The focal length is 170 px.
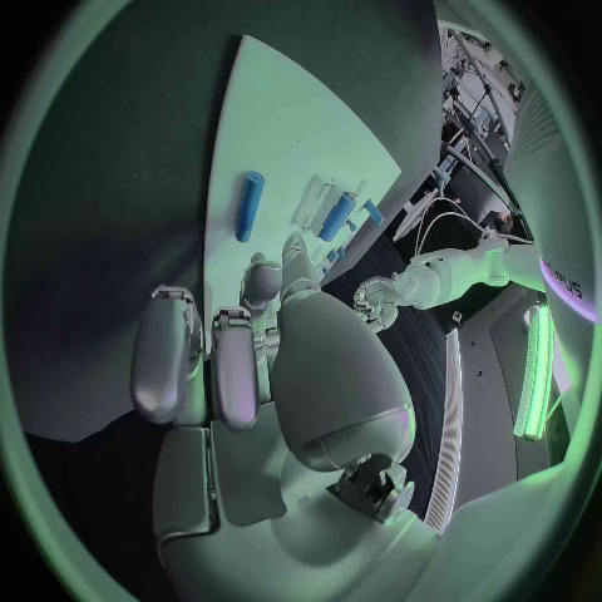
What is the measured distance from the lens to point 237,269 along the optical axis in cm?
19.0

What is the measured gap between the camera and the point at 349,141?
0.14m

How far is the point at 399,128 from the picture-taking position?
0.17 meters

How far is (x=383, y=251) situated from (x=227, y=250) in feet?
8.01

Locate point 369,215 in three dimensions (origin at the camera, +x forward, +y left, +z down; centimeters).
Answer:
(36.6, -17.6, -16.6)

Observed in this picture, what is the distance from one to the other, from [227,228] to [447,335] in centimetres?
391.4

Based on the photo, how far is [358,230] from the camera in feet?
1.33

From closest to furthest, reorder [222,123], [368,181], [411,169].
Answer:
[222,123] < [368,181] < [411,169]

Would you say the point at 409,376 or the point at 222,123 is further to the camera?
the point at 409,376

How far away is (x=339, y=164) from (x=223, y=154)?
13.2 cm

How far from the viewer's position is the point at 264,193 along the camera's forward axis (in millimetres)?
134

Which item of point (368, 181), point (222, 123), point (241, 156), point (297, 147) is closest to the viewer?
point (222, 123)

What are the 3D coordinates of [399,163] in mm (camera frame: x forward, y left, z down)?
(260, -207, -221)

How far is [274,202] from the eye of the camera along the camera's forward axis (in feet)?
0.49

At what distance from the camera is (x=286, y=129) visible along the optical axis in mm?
98

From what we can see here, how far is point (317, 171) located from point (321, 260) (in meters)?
0.22

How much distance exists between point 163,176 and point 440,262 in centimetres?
51.7

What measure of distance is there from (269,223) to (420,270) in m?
0.36

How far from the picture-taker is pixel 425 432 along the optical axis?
119.6 centimetres

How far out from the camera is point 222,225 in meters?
0.13

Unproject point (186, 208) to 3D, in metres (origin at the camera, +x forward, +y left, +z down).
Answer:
(0.098, 0.078, -0.052)

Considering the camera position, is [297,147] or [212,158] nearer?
[212,158]

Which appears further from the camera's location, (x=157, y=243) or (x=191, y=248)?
(x=191, y=248)
